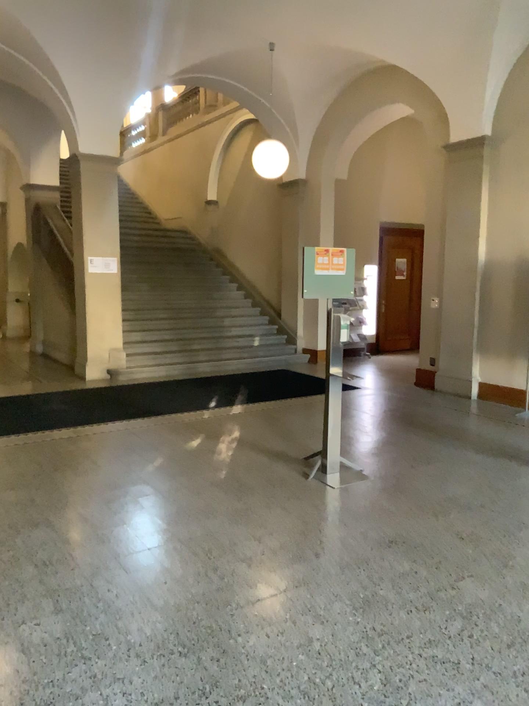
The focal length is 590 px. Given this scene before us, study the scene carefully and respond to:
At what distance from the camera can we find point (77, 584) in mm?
2980

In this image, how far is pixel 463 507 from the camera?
4.05m

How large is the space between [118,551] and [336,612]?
1294 millimetres

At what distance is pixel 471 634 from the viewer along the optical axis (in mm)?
2629

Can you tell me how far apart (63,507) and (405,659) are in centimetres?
244

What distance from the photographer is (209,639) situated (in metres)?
2.56

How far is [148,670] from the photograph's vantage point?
2359 millimetres

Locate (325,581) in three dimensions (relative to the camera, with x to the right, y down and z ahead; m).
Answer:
(0.32, 1.23, 3.05)

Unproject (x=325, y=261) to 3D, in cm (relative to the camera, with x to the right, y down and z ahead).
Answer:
(48, -65, 457)

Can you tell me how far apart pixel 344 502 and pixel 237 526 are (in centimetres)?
85

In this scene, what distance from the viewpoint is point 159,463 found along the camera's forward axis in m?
4.91

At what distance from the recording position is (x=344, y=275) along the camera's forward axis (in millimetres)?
4660

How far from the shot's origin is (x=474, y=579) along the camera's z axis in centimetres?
309

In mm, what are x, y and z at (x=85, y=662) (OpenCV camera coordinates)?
(-724, 1287, 2395)

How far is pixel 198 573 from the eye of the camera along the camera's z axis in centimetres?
311
